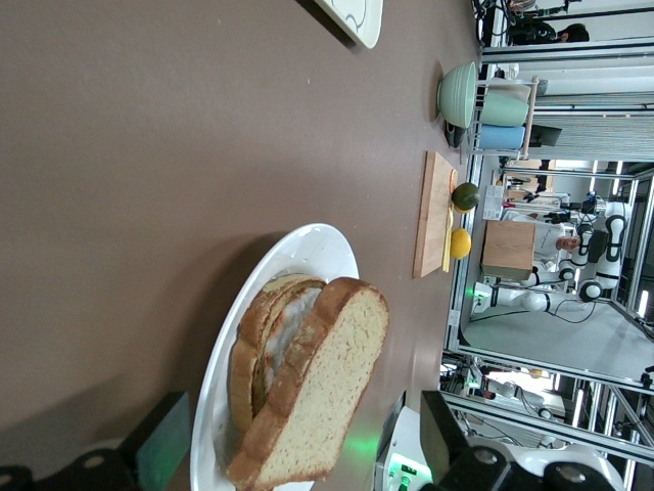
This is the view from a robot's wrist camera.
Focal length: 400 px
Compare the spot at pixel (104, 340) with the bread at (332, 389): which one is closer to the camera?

the spot at pixel (104, 340)

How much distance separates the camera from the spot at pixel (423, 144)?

~69.5 cm

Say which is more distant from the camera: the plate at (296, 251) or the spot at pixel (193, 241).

the plate at (296, 251)

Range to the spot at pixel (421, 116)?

~65.2 cm

